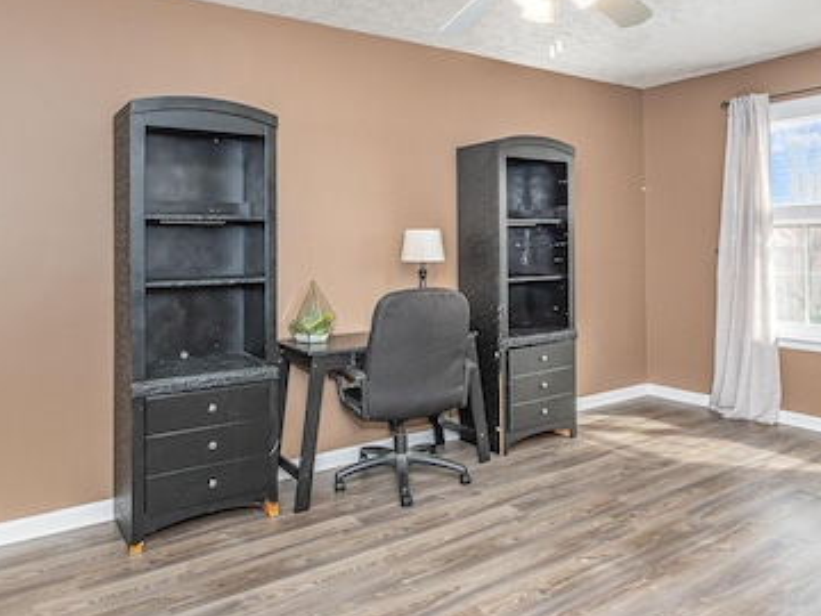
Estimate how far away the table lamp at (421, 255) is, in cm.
384.4
